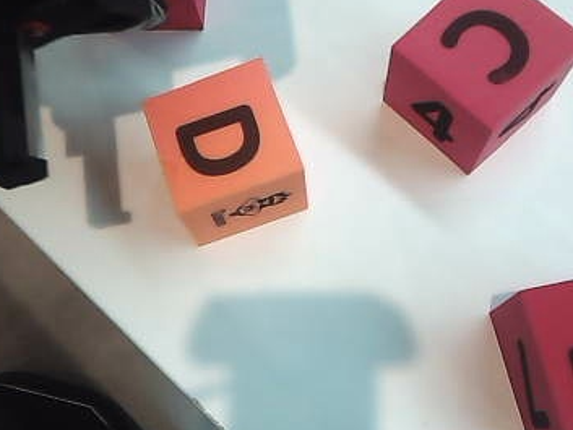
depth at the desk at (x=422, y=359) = 30.4 cm
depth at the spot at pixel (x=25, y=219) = 32.9 cm
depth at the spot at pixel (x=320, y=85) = 34.0 cm
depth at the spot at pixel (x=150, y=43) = 35.0 cm
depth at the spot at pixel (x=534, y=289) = 25.9 cm
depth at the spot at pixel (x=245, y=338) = 30.9 cm
